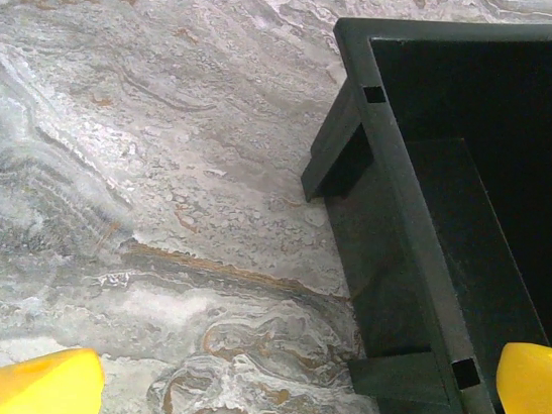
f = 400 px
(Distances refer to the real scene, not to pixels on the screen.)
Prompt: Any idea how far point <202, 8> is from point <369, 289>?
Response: 18.9cm.

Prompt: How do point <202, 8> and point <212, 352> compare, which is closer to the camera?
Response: Point <212, 352>.

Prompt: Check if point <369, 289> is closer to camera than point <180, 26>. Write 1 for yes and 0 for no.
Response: 1

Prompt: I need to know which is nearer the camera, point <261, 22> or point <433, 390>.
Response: Point <433, 390>.

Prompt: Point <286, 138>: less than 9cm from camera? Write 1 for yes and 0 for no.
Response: 0

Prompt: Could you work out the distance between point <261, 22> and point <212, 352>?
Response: 19.1cm.

